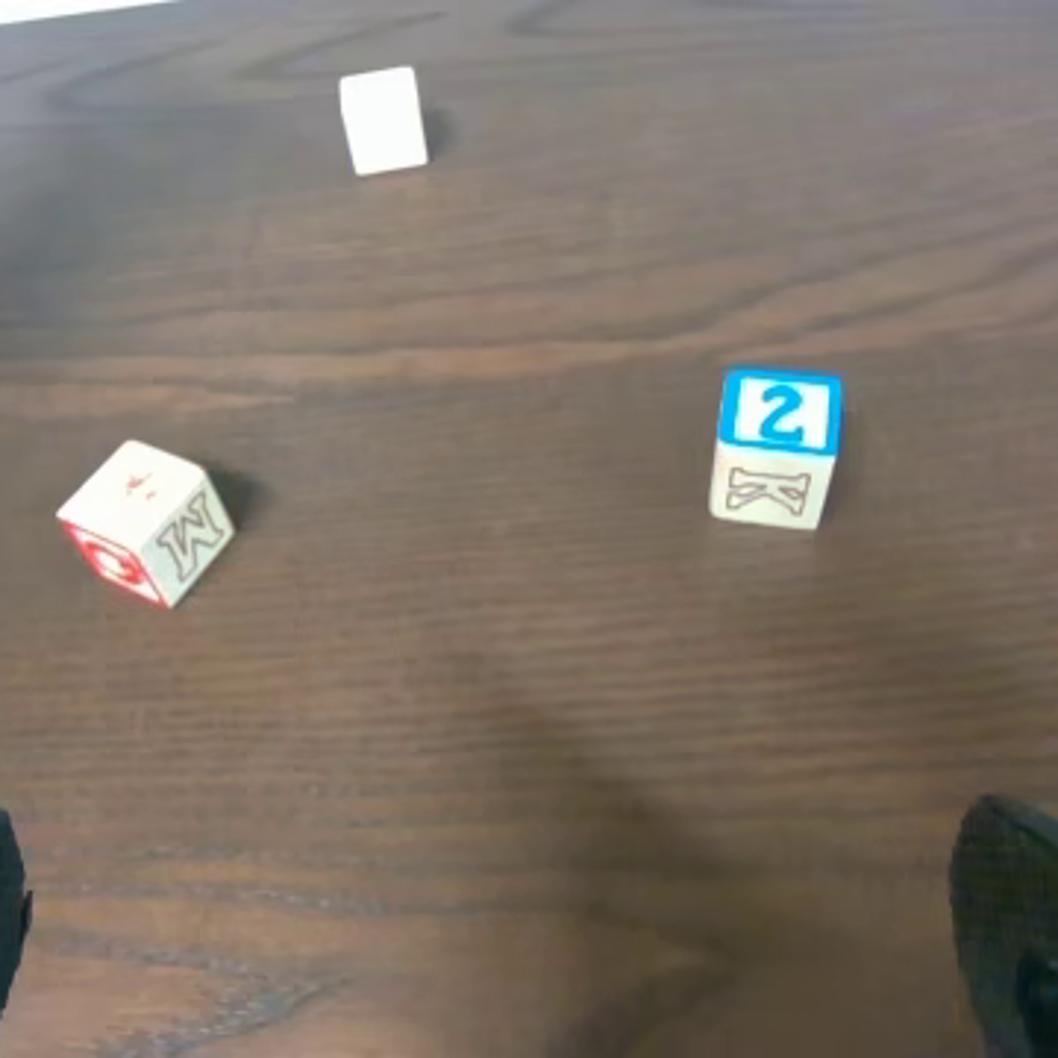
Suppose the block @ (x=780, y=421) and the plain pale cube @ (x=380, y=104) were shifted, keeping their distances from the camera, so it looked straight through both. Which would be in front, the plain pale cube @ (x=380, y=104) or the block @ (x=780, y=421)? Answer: The block.
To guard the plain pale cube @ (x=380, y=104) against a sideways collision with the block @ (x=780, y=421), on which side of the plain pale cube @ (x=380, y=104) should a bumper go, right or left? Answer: Right.
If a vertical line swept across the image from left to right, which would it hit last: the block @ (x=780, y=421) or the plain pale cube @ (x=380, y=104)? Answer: The block.
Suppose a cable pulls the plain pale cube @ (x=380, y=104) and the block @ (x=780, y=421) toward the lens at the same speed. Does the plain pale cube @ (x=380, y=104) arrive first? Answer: No.
